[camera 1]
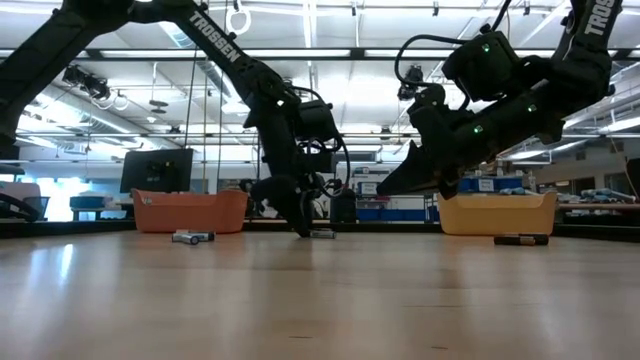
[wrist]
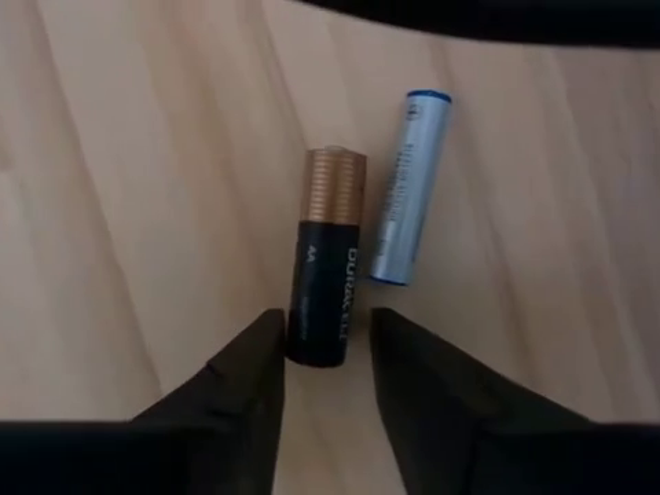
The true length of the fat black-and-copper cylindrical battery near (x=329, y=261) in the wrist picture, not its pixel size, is 4 cm.
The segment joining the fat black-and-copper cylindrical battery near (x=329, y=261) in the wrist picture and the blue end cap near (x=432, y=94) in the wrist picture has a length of 4 cm.
